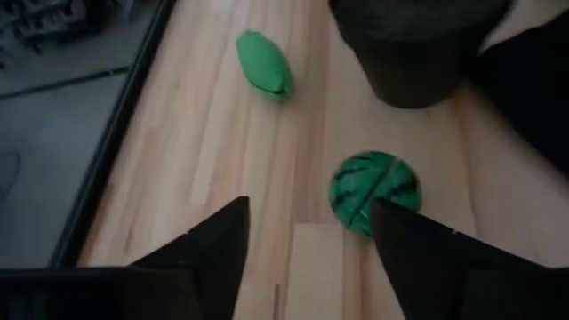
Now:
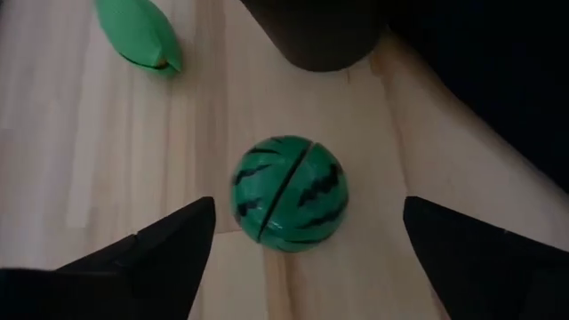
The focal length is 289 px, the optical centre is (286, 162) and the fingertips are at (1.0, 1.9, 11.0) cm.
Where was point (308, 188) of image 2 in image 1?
[393, 188]
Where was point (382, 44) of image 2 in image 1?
[460, 91]
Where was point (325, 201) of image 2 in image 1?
[407, 199]
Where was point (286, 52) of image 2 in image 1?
[378, 90]
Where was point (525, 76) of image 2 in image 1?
out of view
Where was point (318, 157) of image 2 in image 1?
[401, 168]
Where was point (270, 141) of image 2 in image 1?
[366, 152]
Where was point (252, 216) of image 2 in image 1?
[346, 206]
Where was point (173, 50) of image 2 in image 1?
[288, 79]
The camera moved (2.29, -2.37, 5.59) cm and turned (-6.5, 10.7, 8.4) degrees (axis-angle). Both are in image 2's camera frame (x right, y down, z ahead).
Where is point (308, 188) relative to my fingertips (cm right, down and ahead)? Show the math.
In image 1: (393, 188)
Lens distortion: small
Corrected for the turn = (393, 188) rotated by (6.5, -10.7, -8.4) degrees = (335, 143)
Parallax in y = 143 - 188 = -45 px
Pixels from centre = 143 - 162 = -19 px
Depth = (focal length * move down - pixels from centre * move ahead) / parallax = (289 * (-2.37) - (-19) * 5.59) / (-45) = (-684.93 - (-106.21)) / (-45) = -578.72 / (-45) = 12.9 cm
Right of the camera = (x - centre x) * depth / focal length = (308 - 286) * 12.9 / 289 = 1.0 cm
Down from the camera = (y - centre y) * depth / focal length = (188 - 162) * 12.9 / 289 = 1.2 cm
From the fingertips = (right, down, depth) - fingertips = (1.0, 1.2, 12.9) - (1.0, 1.9, 11.0) = (0.0, -0.7, 1.9) cm
Between the fingers? no
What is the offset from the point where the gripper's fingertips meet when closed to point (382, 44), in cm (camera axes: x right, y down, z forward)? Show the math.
In image 1: (460, 91)
Lens distortion: small
Corrected for the turn = (460, 91) rotated by (6.5, -10.7, -8.4) degrees = (385, 43)
Parallax in x = 385 - 382 = 3 px, too small to triangulate
Depth by eye: about 21.0 cm
Right of the camera = (x - centre x) * depth / focal length = (382 - 286) * 21.0 / 289 = 7.0 cm
Down from the camera = (y - centre y) * depth / focal length = (44 - 162) * 21.0 / 289 = -8.6 cm
From the fingertips = (right, down, depth) - fingertips = (7.0, -8.6, 21.0) - (1.0, 1.9, 11.0) = (6.0, -10.5, 10.0) cm
Between the fingers? no
